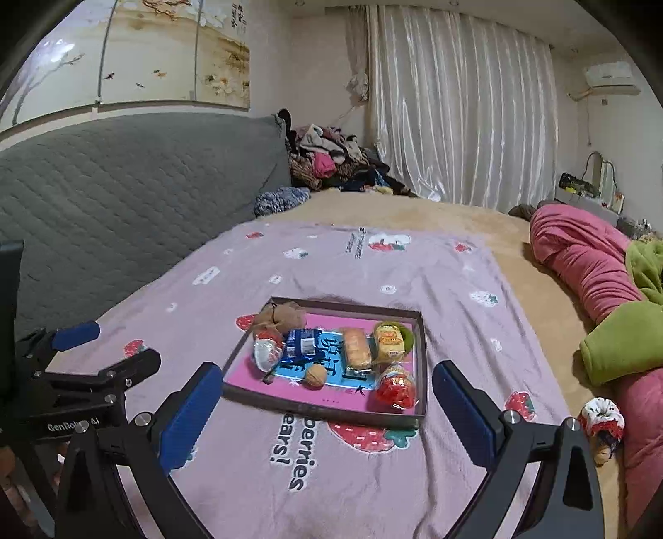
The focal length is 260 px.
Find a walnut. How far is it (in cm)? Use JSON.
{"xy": [316, 375], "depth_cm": 35.2}
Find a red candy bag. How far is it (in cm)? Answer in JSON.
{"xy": [396, 388], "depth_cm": 29.6}
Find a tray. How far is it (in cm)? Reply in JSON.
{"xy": [315, 409], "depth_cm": 30.7}
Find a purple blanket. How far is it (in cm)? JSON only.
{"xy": [414, 265], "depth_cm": 64.9}
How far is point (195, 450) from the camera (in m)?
0.256
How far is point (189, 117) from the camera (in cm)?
82.5
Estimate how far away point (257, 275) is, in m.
0.638
